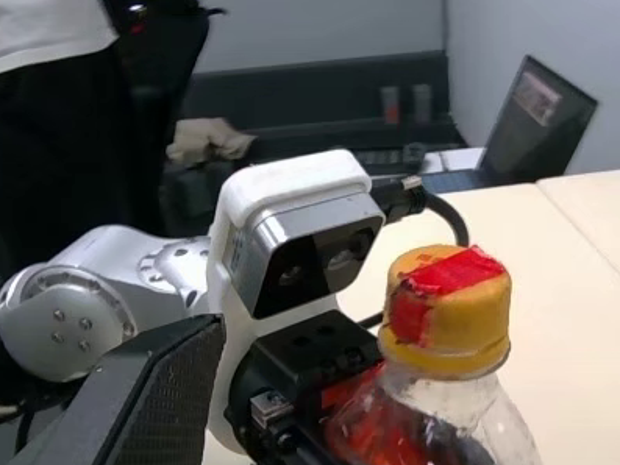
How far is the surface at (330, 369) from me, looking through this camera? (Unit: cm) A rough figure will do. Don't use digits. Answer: nineteen centimetres
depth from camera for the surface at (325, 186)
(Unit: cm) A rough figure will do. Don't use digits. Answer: nineteen centimetres
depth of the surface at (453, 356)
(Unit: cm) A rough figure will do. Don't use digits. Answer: fourteen centimetres
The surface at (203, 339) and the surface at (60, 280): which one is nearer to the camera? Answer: the surface at (203, 339)
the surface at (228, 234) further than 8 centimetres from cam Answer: yes
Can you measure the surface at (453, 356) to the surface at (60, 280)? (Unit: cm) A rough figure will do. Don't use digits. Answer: nineteen centimetres
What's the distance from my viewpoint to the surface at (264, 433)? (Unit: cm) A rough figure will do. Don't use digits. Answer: nineteen centimetres
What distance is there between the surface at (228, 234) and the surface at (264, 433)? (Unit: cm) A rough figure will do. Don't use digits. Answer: six centimetres
